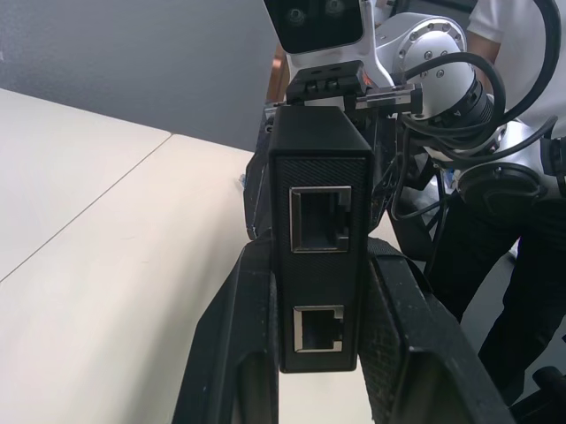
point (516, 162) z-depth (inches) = 11.4
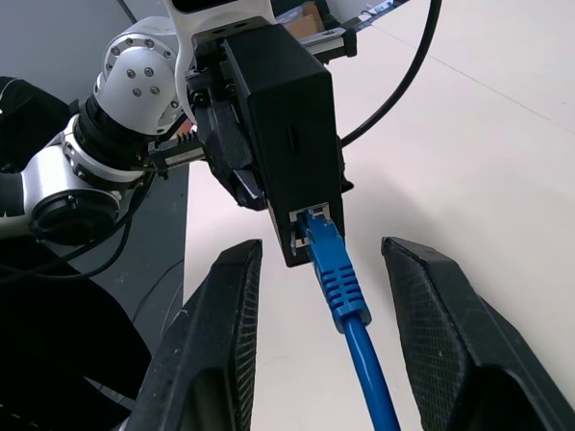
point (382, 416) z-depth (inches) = 2.9
